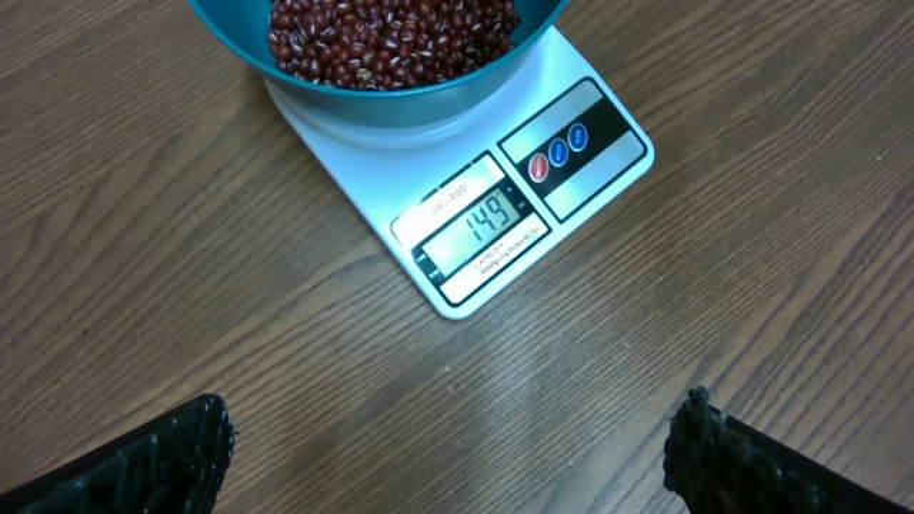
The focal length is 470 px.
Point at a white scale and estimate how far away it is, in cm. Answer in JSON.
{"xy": [474, 187], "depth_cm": 24.7}
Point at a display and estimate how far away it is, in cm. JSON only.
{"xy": [474, 229], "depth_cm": 24.4}
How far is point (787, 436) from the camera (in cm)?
24.4
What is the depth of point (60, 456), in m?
0.234
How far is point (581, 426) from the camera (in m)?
0.243
